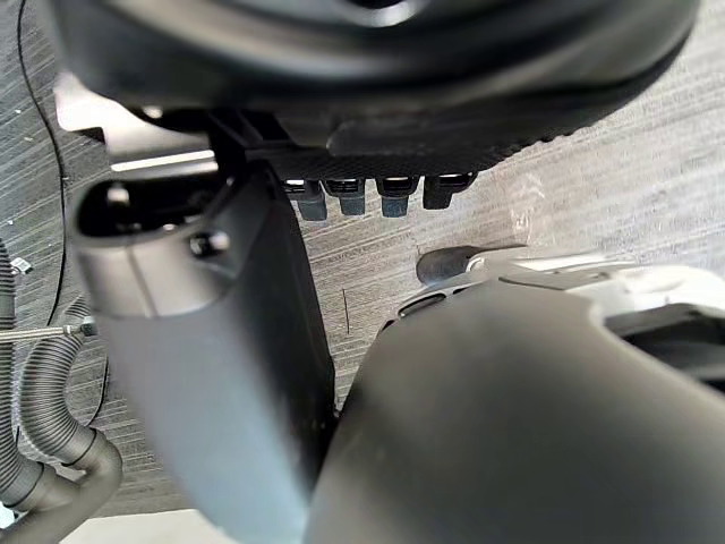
(1) Figure out whether the spot at (x=694, y=88) or the spot at (x=30, y=303) is nearer the camera.
[A] the spot at (x=694, y=88)
[B] the spot at (x=30, y=303)
Solution: A
(2) Distance between the spot at (x=30, y=303) and the spot at (x=136, y=343) please
[A] 76.0 inches
[B] 43.4 inches
Solution: B
(3) Measure the straight-line distance from the spot at (x=446, y=150) to the spot at (x=341, y=189).
[A] 2.3 inches
[B] 4.1 inches
[C] 13.2 inches
[D] 7.3 inches
Solution: A
(4) Depth of the spot at (x=136, y=343) from the viewer?
[A] 1.1 inches
[B] 1.9 inches
[C] 3.2 inches
Solution: B
(5) the depth at the spot at (x=341, y=189)?
[A] 7.8 inches
[B] 4.7 inches
[C] 2.8 inches
Solution: B
